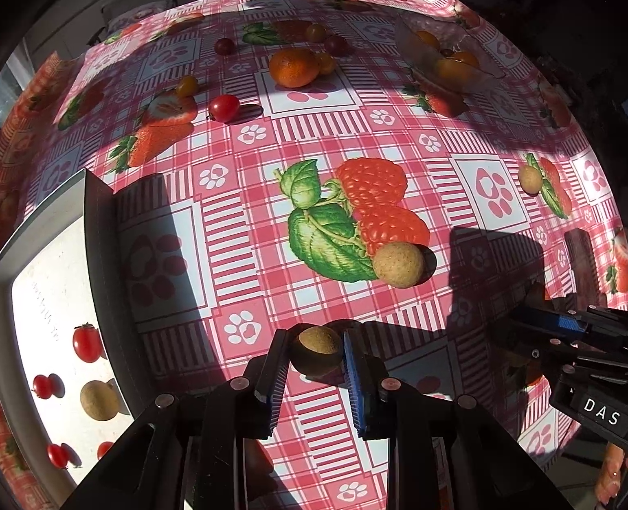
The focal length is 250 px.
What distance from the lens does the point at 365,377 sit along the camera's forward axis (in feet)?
0.26

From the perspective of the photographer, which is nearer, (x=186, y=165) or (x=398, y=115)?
(x=186, y=165)

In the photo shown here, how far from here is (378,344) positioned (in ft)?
0.42

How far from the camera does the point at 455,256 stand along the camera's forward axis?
0.14 meters

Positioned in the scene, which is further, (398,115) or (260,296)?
(398,115)

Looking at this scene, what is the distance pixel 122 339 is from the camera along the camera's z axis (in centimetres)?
10.4

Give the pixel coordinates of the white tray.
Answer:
[95,221]

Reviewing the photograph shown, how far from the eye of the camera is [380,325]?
0.426ft

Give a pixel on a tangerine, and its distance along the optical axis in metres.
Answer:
(293, 68), 0.143 metres

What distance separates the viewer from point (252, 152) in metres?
0.15

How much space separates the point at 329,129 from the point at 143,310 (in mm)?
166

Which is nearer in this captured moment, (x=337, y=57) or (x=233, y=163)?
(x=233, y=163)

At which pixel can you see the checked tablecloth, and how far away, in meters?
[241,237], 0.135 meters

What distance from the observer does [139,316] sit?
0.390 feet

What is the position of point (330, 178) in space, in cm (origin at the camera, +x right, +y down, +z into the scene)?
(1.0, -4.7, 14.9)

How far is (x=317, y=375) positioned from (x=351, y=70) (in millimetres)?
238

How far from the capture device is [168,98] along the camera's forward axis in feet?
0.52

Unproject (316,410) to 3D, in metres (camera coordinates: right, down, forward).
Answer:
(0.001, 0.083, 0.116)

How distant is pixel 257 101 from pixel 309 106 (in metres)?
0.04

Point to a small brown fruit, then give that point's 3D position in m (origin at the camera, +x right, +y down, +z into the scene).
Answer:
(317, 350), at (0.002, 0.041, 0.104)

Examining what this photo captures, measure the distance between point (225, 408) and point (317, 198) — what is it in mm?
118

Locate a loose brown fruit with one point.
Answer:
[398,265]
